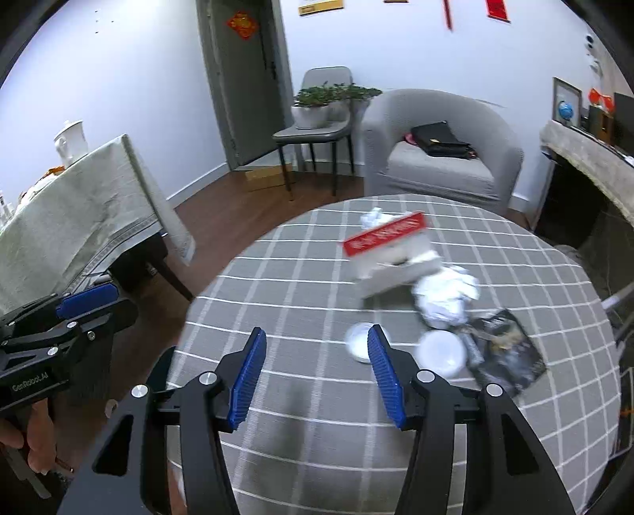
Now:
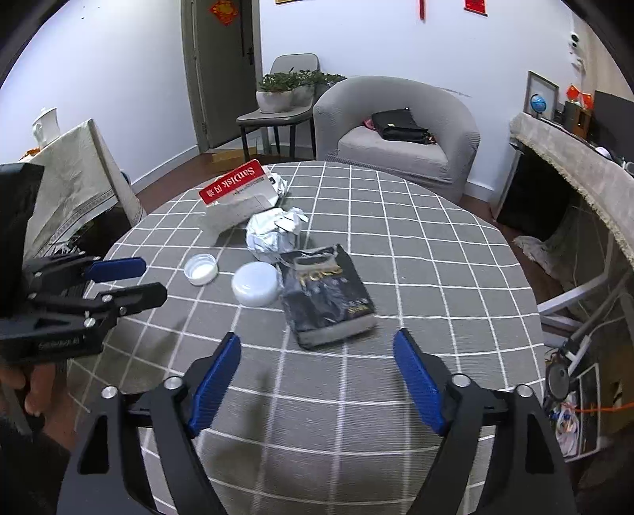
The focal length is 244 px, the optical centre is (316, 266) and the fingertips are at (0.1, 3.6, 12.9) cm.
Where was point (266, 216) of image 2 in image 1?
[441, 280]
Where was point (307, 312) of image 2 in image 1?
[508, 381]
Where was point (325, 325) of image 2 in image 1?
[522, 388]
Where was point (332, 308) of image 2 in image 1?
[524, 372]
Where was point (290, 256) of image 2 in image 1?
[479, 325]
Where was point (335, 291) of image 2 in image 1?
[523, 356]
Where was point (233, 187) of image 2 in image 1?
[388, 239]
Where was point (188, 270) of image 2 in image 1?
[353, 345]
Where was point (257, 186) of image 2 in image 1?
[414, 239]
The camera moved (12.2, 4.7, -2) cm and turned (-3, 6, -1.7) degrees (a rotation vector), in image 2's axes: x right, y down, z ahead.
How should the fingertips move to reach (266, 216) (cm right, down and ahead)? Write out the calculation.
Match in image 1: (441, 280)
Lens distortion: too large to triangulate
Estimated depth ≈ 20.1 cm
Right of the camera ≈ -4.3 cm
Down from the camera ≈ -4.3 cm
From the fingertips = (right, down, depth) − fingertips = (-4.3, -4.3, 20.1) − (0.1, 3.6, 12.9) = (-4.4, -7.9, 7.2) cm
Between the fingers? no
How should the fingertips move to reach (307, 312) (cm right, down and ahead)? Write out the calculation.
Match in image 1: (508, 381)
Lens distortion: too large to triangulate
Estimated depth ≈ 15.0 cm
Right of the camera = (x − centre x) × depth ÷ focal length = (307 − 316) × 15.0 ÷ 244 = -0.6 cm
Down from the camera = (y − centre y) × depth ÷ focal length = (312 − 266) × 15.0 ÷ 244 = 2.8 cm
From the fingertips = (right, down, depth) − fingertips = (-0.6, 2.8, 15.0) − (0.1, 3.6, 12.9) = (-0.7, -0.8, 2.1) cm
Between the fingers? no
